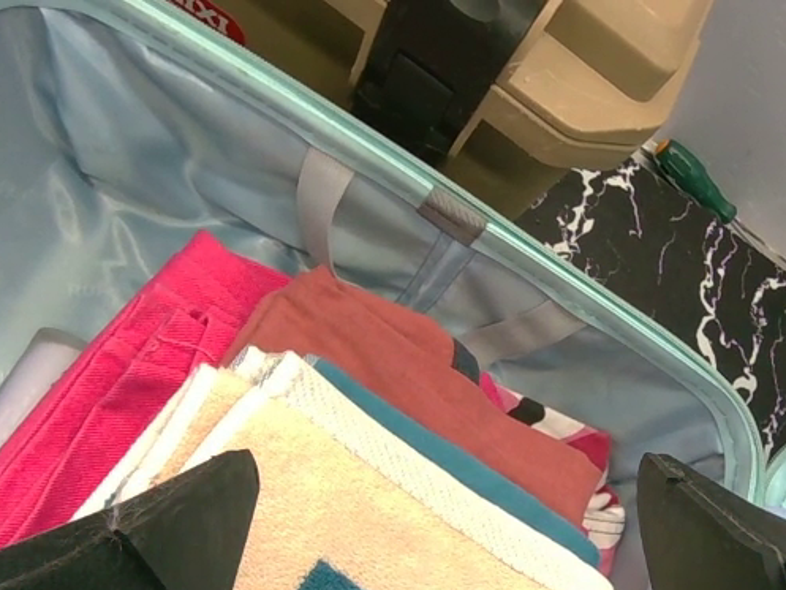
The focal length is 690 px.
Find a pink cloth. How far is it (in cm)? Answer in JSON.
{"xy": [171, 332], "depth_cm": 27.4}
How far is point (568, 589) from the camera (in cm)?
26.5
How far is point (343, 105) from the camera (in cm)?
33.5
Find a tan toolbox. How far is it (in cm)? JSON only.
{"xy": [581, 98], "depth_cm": 28.0}
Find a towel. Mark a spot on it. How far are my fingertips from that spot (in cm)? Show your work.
Where the fingertips would meet: pixel (441, 467), depth: about 14.9 cm
Towel: pixel (315, 320), depth: about 29.0 cm
Forward = object depth - fingertip depth = 29.0 - 14.9 = 14.1 cm
Right of the fingertips: about -6.1 cm
Down from the fingertips: about -4.6 cm
Total distance = sqrt(forward^2 + right^2 + down^2) = sqrt(14.1^2 + (-6.1)^2 + (-4.6)^2) = 16.0 cm
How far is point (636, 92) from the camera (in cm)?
28.4
